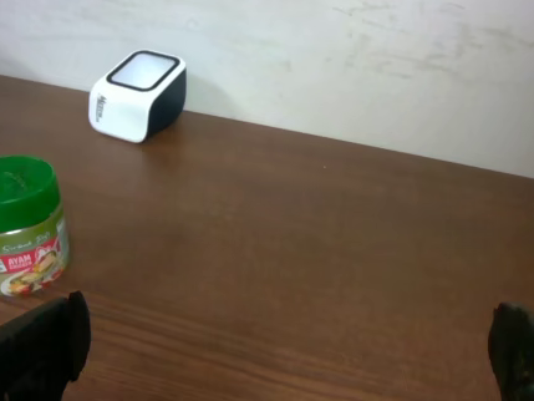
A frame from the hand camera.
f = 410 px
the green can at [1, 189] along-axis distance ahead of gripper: 0.165 meters
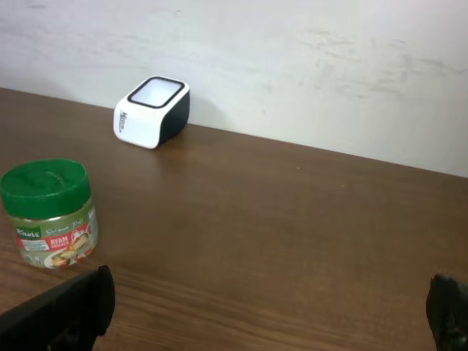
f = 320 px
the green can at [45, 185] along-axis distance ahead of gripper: 0.165 meters
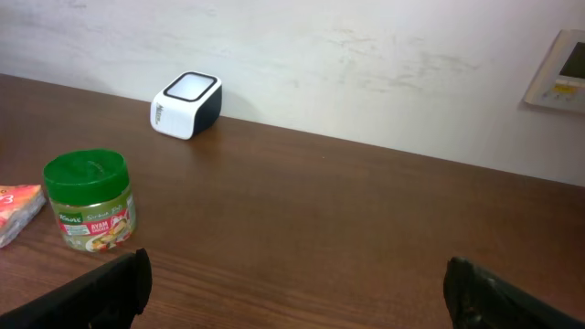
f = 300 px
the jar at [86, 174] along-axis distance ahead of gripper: 0.166 meters
